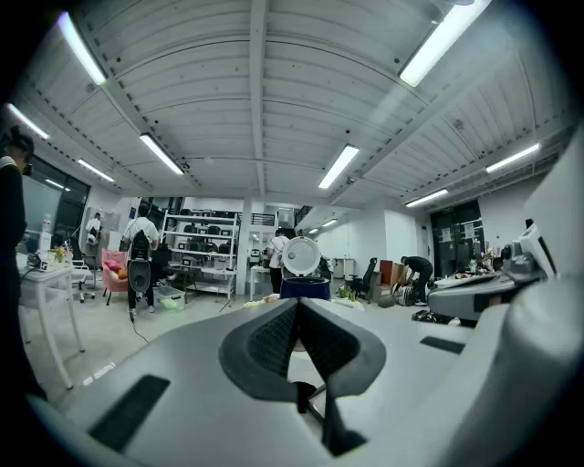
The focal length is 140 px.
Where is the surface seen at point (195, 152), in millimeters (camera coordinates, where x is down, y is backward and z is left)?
(-1541, -2098, 1920)

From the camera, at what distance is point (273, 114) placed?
58.79 inches

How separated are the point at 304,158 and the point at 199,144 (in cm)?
194.3

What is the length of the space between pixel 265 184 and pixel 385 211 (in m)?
3.300

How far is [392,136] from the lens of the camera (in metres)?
1.586

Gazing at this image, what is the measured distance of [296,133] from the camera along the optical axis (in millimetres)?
1824

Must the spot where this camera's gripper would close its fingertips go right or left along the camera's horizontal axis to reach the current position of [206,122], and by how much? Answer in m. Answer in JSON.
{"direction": "left", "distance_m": 1.314}

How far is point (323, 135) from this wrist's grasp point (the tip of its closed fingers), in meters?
2.341

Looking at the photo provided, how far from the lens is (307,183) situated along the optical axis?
10.911 ft

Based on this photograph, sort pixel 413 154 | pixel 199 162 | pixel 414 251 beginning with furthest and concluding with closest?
pixel 414 251 → pixel 199 162 → pixel 413 154

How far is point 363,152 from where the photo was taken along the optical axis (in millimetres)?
2068

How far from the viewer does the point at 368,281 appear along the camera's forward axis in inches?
113.59

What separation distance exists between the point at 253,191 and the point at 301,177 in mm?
1467

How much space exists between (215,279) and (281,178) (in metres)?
3.208

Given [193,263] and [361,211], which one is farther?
[361,211]

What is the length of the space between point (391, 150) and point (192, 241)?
15.101 feet

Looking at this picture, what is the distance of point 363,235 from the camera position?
409.5 cm

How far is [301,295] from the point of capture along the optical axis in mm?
642

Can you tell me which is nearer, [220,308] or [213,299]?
[220,308]

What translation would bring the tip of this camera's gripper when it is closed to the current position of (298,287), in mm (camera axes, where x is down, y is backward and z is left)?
(223, -548, -9)

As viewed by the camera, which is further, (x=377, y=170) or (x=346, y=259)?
(x=346, y=259)

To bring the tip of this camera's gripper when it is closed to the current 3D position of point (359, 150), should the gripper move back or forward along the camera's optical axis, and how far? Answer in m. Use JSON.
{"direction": "forward", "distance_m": 1.438}

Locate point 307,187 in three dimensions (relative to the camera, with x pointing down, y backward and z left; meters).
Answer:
(-1.188, -3.515, -0.332)

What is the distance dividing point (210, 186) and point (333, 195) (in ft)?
11.553

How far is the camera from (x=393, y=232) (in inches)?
130.09

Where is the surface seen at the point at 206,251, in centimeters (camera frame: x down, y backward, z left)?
(45.5, -297.6, 213.7)

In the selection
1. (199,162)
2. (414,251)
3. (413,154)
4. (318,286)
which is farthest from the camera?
(414,251)
